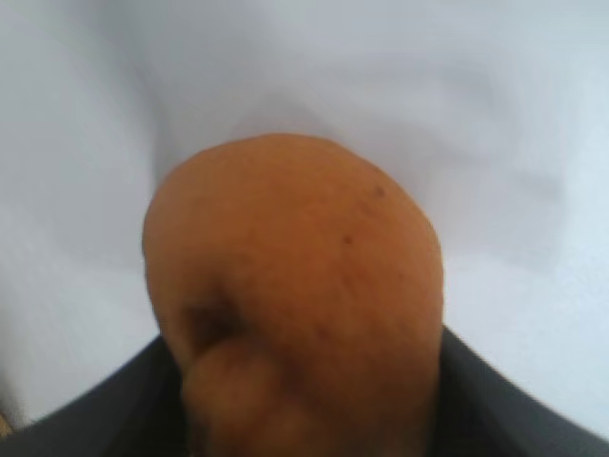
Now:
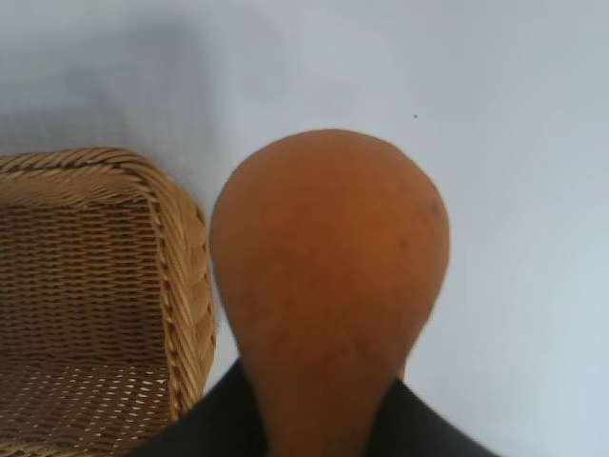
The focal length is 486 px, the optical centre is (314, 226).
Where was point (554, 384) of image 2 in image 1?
out of view
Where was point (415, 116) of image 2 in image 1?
out of view
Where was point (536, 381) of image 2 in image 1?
out of view
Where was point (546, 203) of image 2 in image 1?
out of view
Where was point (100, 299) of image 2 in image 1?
out of view
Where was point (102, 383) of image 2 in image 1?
out of view
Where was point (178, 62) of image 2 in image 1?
out of view
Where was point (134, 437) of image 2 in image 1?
out of view
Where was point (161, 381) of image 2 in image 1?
out of view
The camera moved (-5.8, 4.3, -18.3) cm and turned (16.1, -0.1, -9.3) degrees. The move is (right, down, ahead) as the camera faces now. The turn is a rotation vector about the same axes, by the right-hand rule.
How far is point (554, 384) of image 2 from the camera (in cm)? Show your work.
Match in image 1: out of view, so can't triangulate
Depth ≈ 32.1 cm
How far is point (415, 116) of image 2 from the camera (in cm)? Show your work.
Match in image 1: out of view, so can't triangulate
Depth ≈ 31.5 cm
